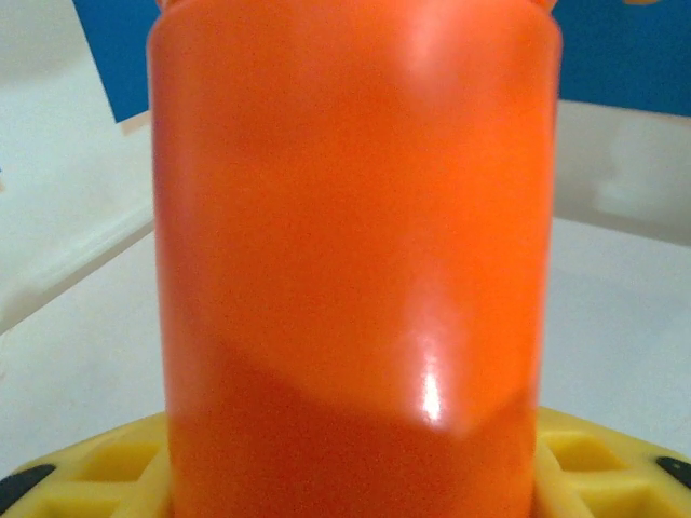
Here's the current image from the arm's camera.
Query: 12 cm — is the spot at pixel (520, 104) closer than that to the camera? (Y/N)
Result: Y.
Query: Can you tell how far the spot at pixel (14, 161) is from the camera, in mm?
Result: 377 mm.
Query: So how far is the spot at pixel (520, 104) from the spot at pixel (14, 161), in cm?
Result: 46.2 cm.
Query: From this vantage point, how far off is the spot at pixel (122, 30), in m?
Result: 0.436 m.
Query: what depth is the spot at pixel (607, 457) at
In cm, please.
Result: 6.5 cm.
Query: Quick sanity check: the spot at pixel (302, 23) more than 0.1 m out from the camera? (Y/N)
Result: N.
